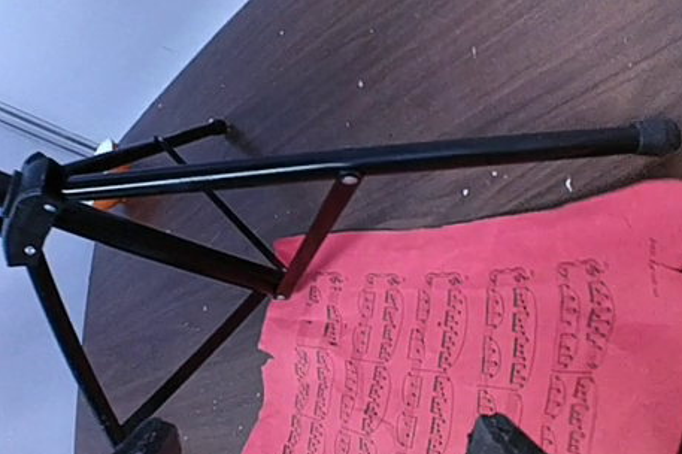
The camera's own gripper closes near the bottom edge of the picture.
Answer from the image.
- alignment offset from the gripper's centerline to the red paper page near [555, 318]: 116 millimetres to the right, 67 millimetres down
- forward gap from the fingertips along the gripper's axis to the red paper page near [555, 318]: 114 millimetres
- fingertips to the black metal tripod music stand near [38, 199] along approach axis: 139 millimetres
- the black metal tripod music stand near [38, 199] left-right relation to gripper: left
